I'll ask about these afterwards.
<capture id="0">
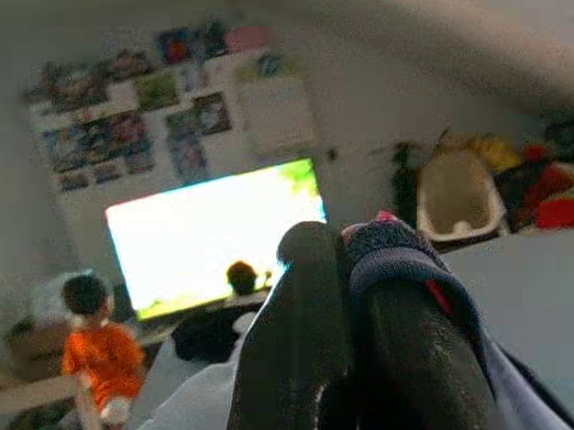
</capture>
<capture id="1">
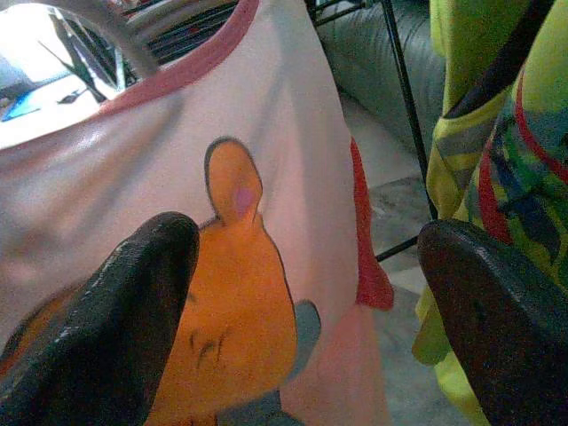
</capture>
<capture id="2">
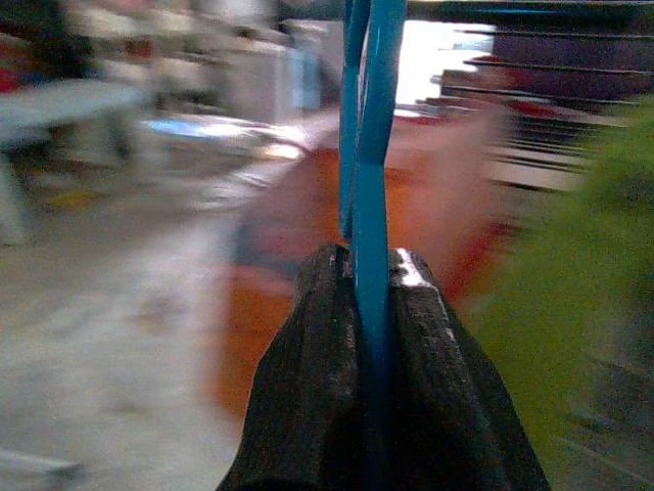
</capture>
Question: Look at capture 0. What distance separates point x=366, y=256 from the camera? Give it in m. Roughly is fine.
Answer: approximately 0.07 meters

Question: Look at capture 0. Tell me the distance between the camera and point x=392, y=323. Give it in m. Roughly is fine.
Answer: approximately 0.06 meters

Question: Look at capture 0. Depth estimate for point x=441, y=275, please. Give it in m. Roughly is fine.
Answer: approximately 0.07 meters

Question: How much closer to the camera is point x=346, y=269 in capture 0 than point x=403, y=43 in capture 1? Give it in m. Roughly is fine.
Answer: 0.68 meters

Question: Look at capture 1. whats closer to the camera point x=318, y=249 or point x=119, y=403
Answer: point x=119, y=403

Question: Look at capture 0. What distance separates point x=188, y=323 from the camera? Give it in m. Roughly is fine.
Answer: approximately 0.76 meters

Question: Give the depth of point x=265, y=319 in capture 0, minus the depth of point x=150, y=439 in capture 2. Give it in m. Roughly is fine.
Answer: -0.81 meters

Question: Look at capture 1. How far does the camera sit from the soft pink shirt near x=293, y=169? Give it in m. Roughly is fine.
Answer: approximately 0.24 meters

